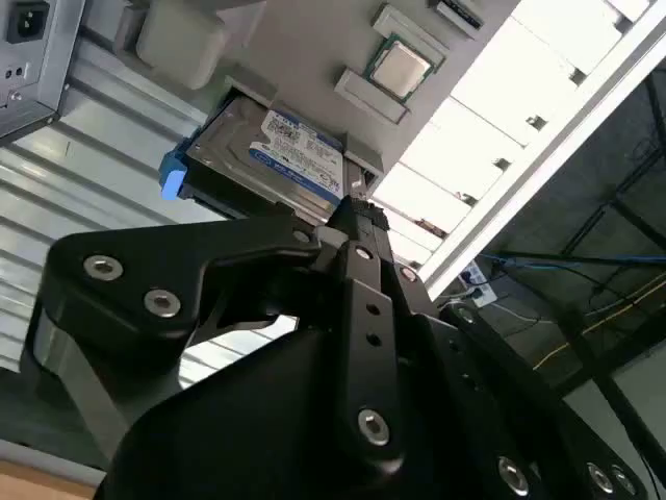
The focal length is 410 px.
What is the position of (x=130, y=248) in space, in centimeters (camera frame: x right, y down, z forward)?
(-3.9, 0.0, 8.0)

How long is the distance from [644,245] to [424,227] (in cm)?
131.3

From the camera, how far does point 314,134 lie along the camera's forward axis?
294 millimetres

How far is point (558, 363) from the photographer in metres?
1.604

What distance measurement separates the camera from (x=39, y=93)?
305 mm

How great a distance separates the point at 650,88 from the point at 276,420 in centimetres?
138.3

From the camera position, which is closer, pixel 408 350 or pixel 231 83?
pixel 408 350

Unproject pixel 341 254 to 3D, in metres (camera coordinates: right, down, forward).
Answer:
(0.003, 0.002, 0.117)

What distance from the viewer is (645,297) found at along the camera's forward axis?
141.6 centimetres

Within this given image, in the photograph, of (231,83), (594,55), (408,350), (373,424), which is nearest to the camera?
(373,424)

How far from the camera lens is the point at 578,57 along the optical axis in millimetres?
295

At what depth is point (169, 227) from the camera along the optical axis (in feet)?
0.297

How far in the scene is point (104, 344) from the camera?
69mm

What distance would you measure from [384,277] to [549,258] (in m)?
1.381

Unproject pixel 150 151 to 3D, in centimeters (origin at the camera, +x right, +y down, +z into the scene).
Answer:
(-15.0, -8.0, 34.2)

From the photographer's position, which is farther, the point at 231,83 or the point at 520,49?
the point at 520,49

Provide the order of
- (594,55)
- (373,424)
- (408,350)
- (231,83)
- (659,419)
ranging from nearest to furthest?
(373,424)
(408,350)
(231,83)
(594,55)
(659,419)

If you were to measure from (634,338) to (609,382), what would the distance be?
1.803ft

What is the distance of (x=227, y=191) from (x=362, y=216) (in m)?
0.070

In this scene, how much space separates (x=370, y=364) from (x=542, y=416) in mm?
44

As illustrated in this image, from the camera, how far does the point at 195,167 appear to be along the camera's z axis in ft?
0.600

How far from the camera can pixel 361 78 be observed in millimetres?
292

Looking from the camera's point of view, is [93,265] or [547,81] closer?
[93,265]
